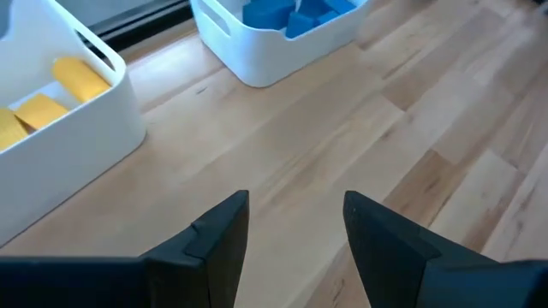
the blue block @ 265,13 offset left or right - 0.02 m left.
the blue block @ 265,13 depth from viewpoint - 0.33 m.
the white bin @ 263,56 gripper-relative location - 0.02 m left, 0.06 m up, 0.19 m forward.
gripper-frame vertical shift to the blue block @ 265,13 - 0.10 m up.
